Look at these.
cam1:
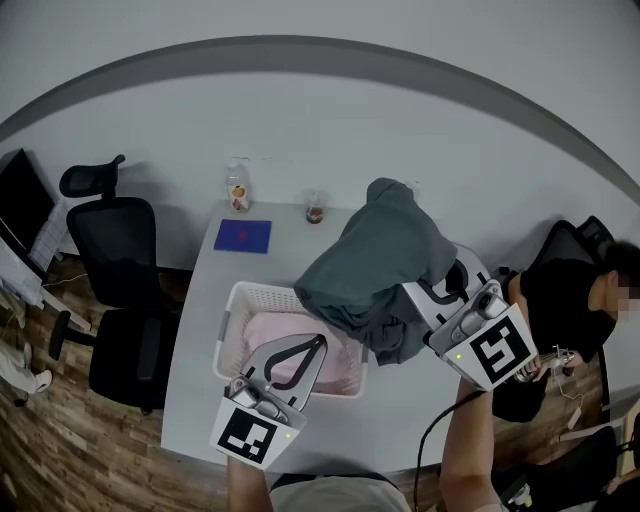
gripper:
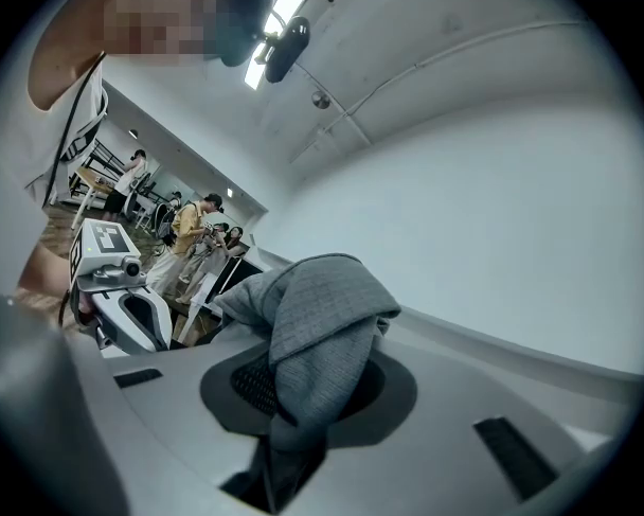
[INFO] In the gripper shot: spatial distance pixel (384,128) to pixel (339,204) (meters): 1.08
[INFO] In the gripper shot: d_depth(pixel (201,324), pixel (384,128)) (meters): 0.54
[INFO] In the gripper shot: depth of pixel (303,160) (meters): 2.51
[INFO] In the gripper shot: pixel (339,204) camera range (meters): 1.30
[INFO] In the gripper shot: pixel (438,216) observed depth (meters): 0.59
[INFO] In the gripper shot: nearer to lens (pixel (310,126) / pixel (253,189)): pixel (310,126)
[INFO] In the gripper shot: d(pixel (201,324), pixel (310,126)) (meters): 3.35
